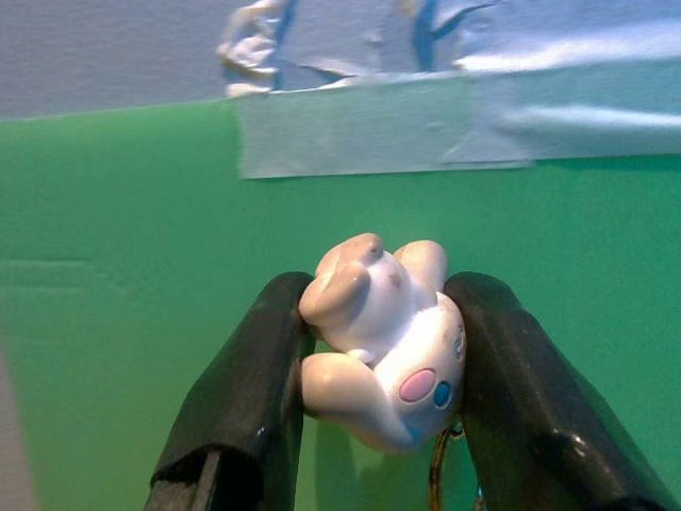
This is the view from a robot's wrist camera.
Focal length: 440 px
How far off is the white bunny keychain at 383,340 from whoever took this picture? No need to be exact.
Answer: About 8cm
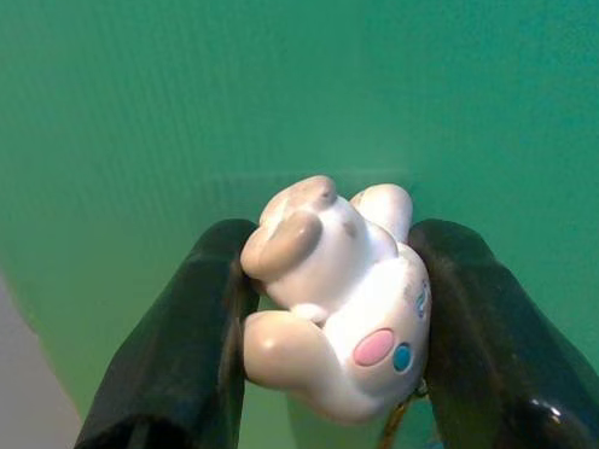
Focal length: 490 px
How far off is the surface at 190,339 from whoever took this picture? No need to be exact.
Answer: About 6cm
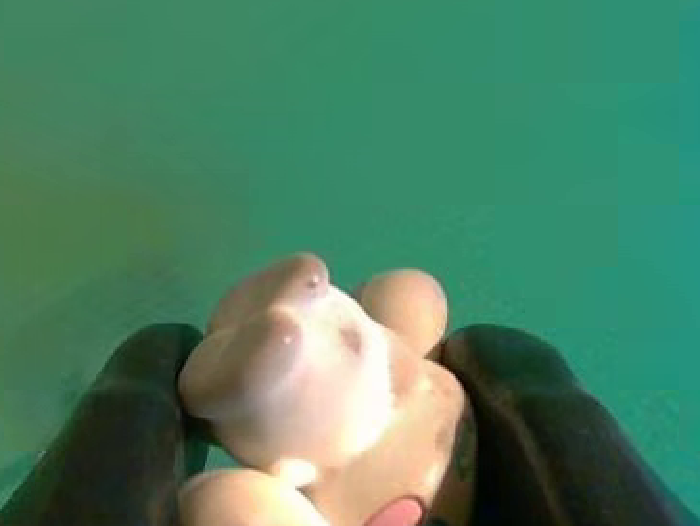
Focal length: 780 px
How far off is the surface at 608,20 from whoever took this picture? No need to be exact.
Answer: About 13cm
